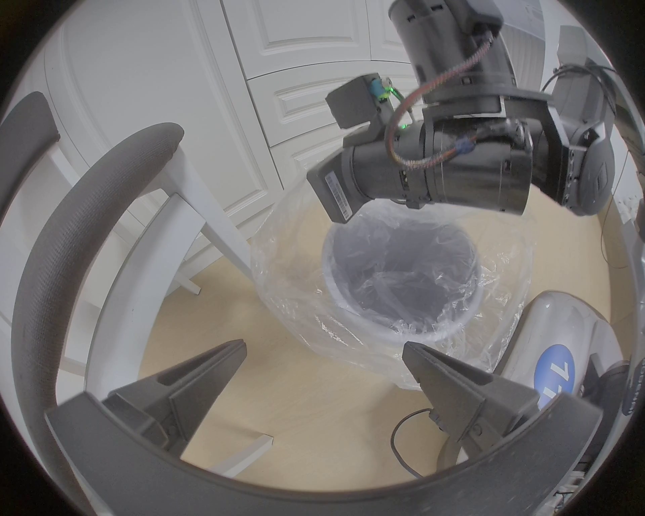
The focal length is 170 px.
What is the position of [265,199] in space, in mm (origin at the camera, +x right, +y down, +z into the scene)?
(-181, -190, 523)

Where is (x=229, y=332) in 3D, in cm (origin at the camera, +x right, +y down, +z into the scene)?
(-25.8, 20.5, 43.2)

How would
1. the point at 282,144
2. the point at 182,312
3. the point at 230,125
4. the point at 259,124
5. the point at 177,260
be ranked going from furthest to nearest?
the point at 182,312, the point at 282,144, the point at 259,124, the point at 230,125, the point at 177,260

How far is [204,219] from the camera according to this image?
0.460ft

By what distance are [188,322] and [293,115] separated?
0.693 m

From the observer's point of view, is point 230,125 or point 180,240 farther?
point 230,125

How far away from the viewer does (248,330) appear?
429 mm

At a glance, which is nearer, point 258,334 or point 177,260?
point 177,260

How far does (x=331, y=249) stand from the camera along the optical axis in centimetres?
24.1

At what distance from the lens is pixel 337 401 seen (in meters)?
0.315

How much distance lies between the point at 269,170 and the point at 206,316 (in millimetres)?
483

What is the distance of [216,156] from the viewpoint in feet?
1.149

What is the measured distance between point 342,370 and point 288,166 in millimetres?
572

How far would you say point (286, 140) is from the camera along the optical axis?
1.392ft

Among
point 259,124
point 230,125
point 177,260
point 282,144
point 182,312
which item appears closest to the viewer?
point 177,260

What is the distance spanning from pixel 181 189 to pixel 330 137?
1.722 ft

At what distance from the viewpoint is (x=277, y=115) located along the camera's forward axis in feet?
1.174

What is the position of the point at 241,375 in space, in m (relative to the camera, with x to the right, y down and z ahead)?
(-0.205, 0.295, 0.366)

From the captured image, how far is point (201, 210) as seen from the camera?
13.6cm

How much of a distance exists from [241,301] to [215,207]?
1.297ft

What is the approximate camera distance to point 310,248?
543mm

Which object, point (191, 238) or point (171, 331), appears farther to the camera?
point (171, 331)

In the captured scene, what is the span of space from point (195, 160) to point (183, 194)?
33.7cm
